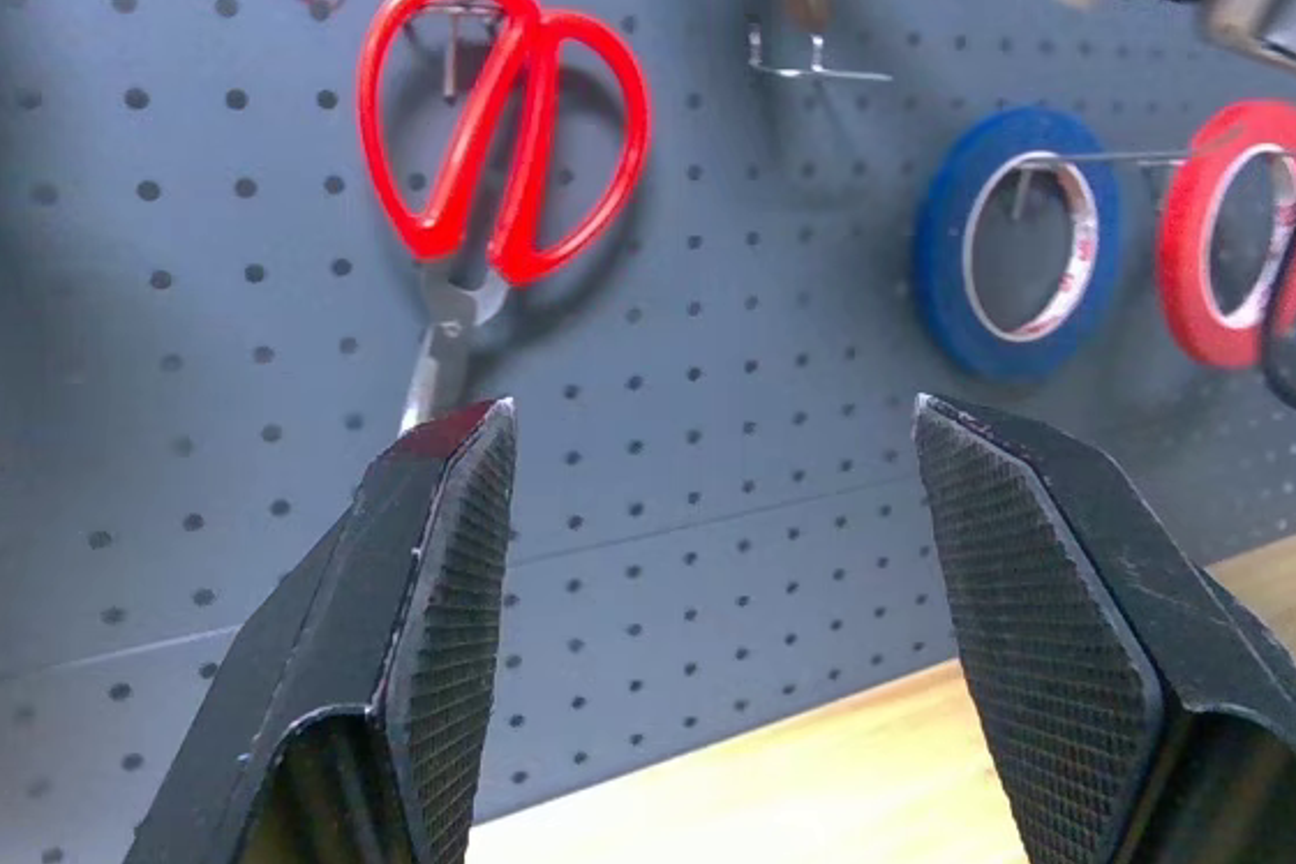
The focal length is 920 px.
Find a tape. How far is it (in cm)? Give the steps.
Pixel: (1026, 137)
Opposite edges: (999, 377), (1037, 107)
Size in the image = √((1037 - 999)² + (377 - 107)²) = 273 px
Physical size ≈ 11.3 cm
Depth = focal length · physical size / size in the image = 920 · 11.3 / 273 = 38.1 cm
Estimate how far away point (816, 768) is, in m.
0.357
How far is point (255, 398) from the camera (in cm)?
27.3
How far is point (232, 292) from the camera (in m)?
0.264
